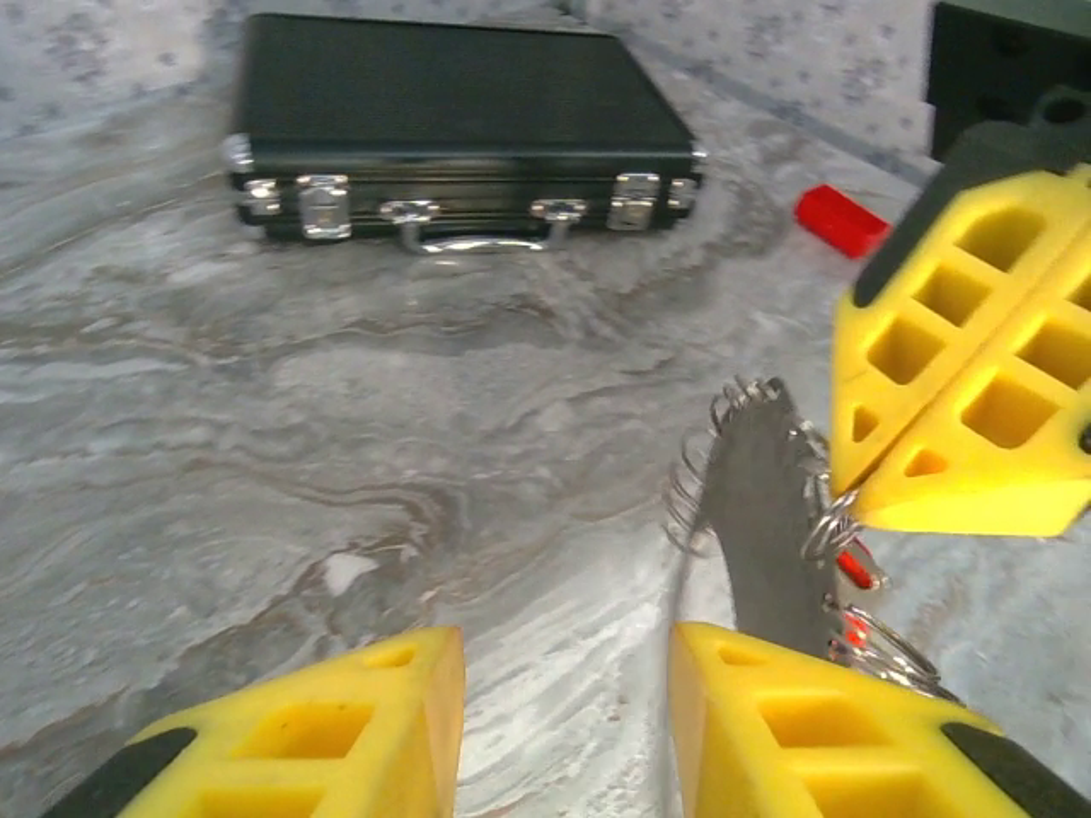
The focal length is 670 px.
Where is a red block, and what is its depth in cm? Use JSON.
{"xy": [839, 218], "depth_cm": 50.3}
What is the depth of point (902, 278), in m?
0.119
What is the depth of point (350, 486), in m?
0.314
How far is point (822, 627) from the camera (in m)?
0.129
